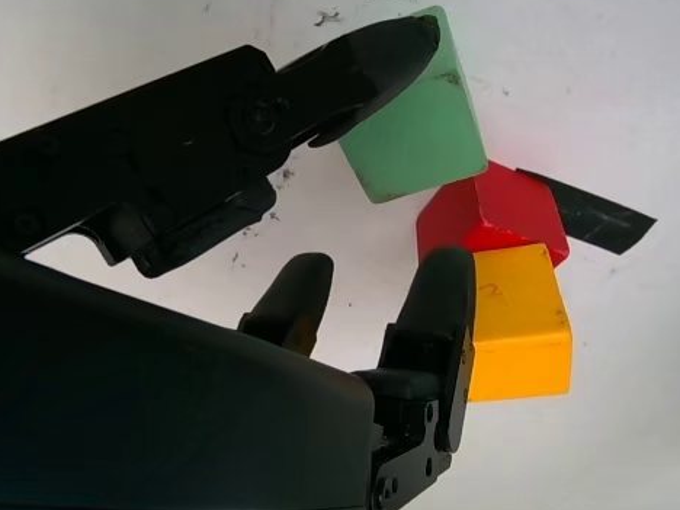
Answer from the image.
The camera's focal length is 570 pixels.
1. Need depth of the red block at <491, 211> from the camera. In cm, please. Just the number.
23.9
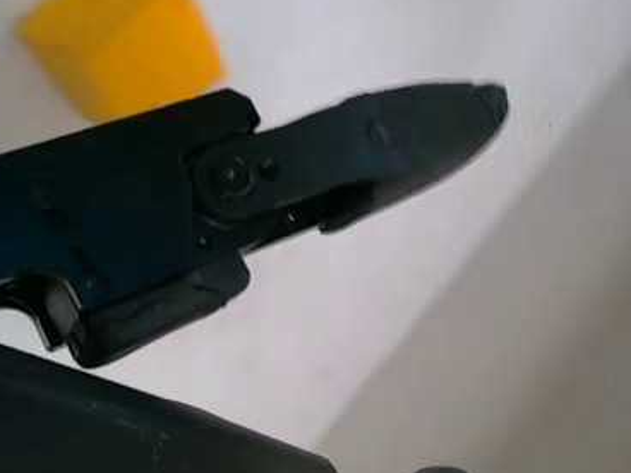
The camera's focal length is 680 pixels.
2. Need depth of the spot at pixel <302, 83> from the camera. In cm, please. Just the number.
41.3
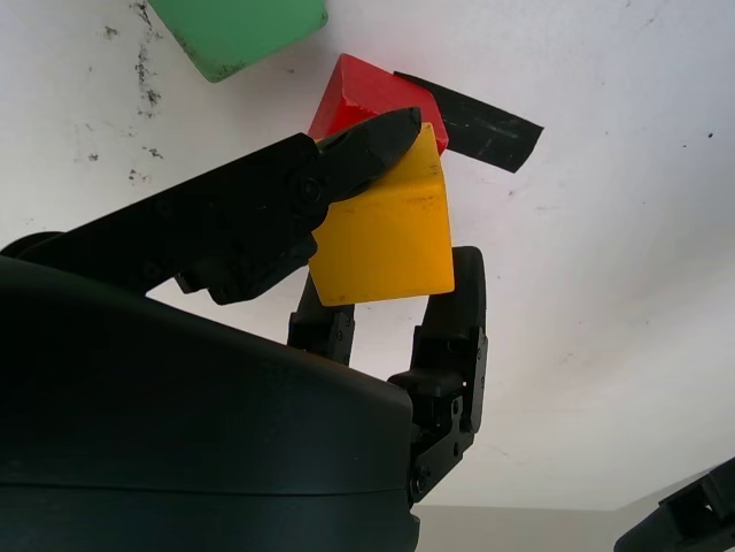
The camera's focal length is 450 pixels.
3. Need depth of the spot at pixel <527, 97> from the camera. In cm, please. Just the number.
22.1
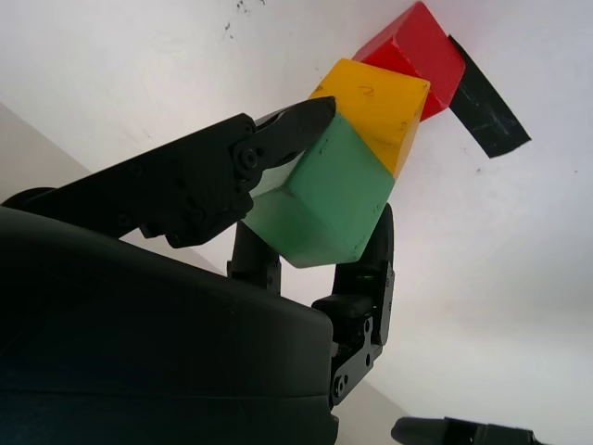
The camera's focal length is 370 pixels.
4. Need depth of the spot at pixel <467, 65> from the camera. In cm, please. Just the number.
21.3
